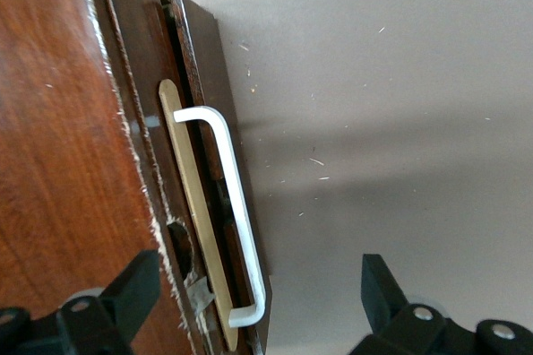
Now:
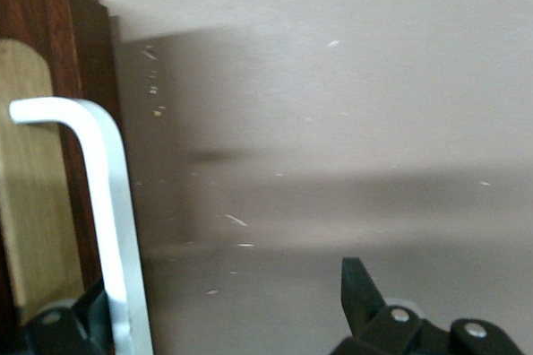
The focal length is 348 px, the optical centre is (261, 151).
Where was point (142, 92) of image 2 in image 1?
[242, 75]
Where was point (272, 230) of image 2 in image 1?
[343, 166]
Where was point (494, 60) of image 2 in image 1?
[492, 34]
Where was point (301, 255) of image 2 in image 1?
[364, 180]
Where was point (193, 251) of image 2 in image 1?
[286, 187]
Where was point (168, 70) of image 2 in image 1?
[260, 58]
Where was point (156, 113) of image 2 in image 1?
[252, 90]
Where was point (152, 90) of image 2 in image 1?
[248, 73]
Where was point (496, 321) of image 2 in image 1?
[496, 209]
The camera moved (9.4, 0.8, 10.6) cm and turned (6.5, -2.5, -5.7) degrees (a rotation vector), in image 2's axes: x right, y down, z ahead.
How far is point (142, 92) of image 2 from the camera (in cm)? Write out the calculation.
In image 1: (242, 75)
Lens distortion: small
Without the rotation = (242, 75) rotated by (-6.5, 2.5, 5.7) degrees = (263, 115)
Disparity in x = 263 - 142 = 121 px
Pixels from centre = 263 - 261 = 2 px
Depth = (focal length * move right - pixels from centre * move ahead) / disparity = (348 * 9.4 - 2 * 10.6) / 121 = (3271.2 - 21.2) / 121 = 3250 / 121 = 26.9 cm
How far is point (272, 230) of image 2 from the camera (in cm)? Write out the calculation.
In image 1: (343, 166)
Lens distortion: small
Without the rotation = (343, 166) rotated by (-6.5, 2.5, 5.7) degrees = (356, 215)
Disparity in x = 356 - 272 = 84 px
Pixels from centre = 356 - 261 = 95 px
Depth = (focal length * move right - pixels from centre * move ahead) / disparity = (348 * 9.4 - 95 * 10.6) / 84 = (3271.2 - 1007) / 84 = 2264.2 / 84 = 27.0 cm
